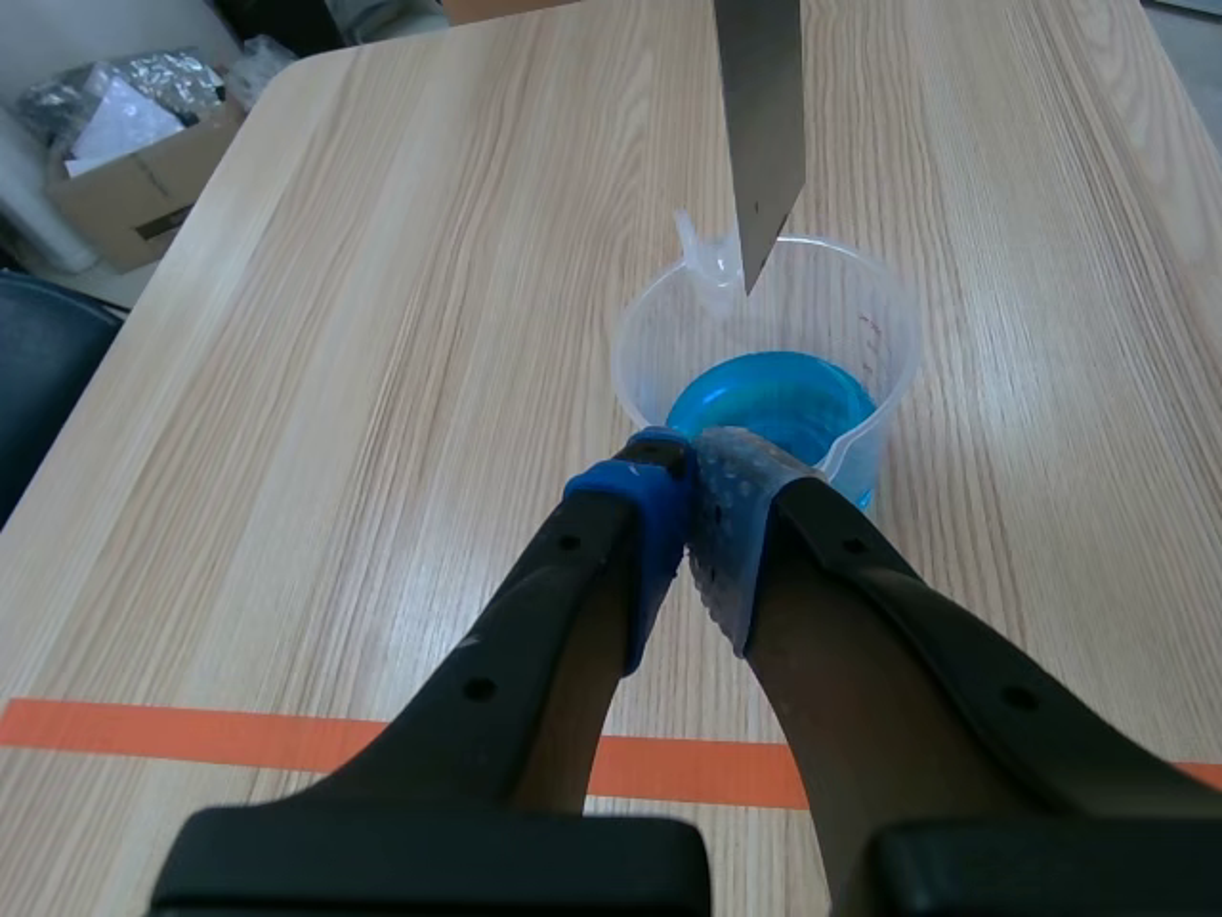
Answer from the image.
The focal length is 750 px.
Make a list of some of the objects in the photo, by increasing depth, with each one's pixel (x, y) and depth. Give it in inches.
- clear plastic beaker: [823, 321]; 10.1 in
- black chair: [54, 339]; 17.1 in
- cardboard box: [130, 209]; 63.8 in
- clear plastic bag: [264, 58]; 65.7 in

